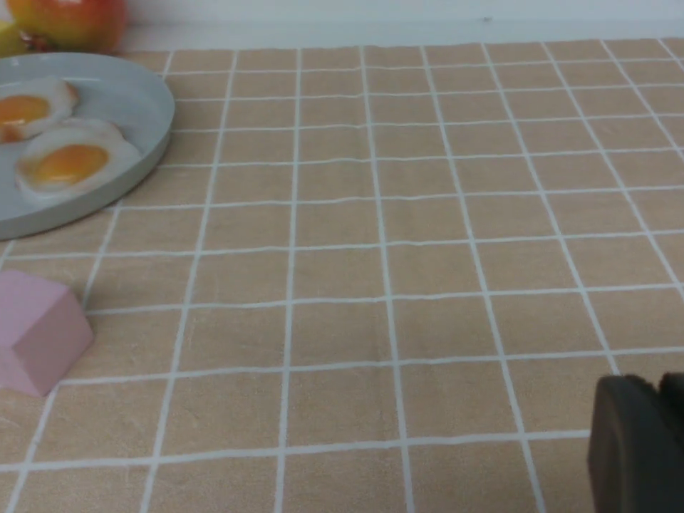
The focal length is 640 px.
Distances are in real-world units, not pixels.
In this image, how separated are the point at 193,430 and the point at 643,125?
0.339m

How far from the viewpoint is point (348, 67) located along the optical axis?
1.592 feet

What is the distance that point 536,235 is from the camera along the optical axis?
34.0 centimetres

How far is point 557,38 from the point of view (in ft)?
1.693

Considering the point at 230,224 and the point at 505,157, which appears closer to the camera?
the point at 230,224

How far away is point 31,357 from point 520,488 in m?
0.196

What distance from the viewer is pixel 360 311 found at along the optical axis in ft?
0.995

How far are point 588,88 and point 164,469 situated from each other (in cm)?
37.6

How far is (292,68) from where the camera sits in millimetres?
487

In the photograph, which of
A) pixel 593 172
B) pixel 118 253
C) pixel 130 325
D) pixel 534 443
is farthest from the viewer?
pixel 593 172

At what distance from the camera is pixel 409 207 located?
36.1cm

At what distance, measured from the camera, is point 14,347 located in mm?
256

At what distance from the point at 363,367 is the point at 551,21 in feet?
1.299

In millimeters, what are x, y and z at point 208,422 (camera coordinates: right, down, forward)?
(-53, 67, 264)

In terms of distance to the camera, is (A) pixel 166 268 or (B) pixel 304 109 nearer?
(A) pixel 166 268

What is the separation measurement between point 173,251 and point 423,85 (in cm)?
22.4

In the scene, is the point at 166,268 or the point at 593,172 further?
the point at 593,172

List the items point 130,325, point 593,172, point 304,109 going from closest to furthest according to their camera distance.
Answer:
point 130,325 → point 593,172 → point 304,109

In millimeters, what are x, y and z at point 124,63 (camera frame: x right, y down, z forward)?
(-147, -131, 455)

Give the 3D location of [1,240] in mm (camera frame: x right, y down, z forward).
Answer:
(-175, -8, 351)

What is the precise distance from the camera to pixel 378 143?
409 millimetres

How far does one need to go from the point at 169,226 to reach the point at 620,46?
37.7 cm

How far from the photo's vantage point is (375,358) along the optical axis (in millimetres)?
283
